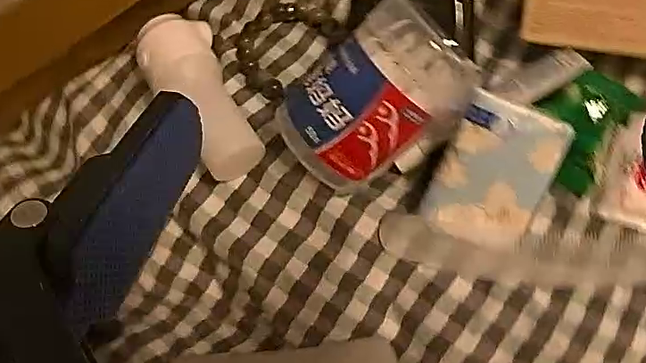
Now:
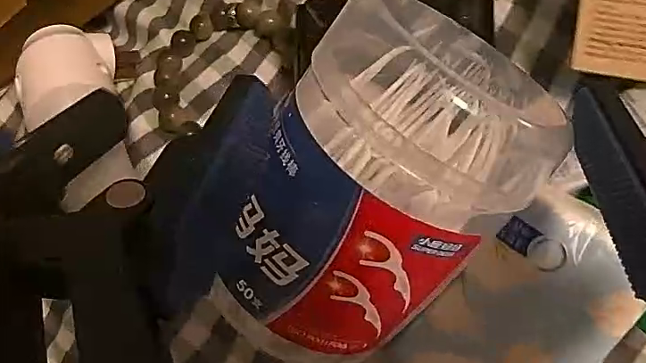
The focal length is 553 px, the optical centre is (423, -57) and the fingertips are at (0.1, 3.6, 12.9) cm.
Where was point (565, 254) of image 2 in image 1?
[511, 126]
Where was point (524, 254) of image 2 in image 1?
[487, 128]
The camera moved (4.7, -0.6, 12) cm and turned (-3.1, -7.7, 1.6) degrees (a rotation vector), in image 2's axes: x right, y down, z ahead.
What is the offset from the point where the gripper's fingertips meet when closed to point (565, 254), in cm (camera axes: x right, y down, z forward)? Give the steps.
Same point in image 1: (511, 126)
Lens distortion: too large to triangulate
Depth ≈ 12.0 cm
Right of the camera ≈ 3.6 cm
Down from the camera ≈ 7.9 cm
Offset = (right, down, depth) − fingertips = (3.6, 7.9, 12.0) − (0.1, 3.6, 12.9) = (3.5, 4.3, -0.9) cm
Would closing now pinch that exact spot? no
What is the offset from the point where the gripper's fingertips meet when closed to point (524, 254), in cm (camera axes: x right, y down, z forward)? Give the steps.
Same point in image 1: (487, 128)
Lens distortion: too large to triangulate
Depth ≈ 12.2 cm
Right of the camera ≈ 2.5 cm
Down from the camera ≈ 7.9 cm
Offset = (right, down, depth) − fingertips = (2.5, 7.9, 12.2) − (0.1, 3.6, 12.9) = (2.4, 4.3, -0.7) cm
Would closing now pinch that exact spot? no
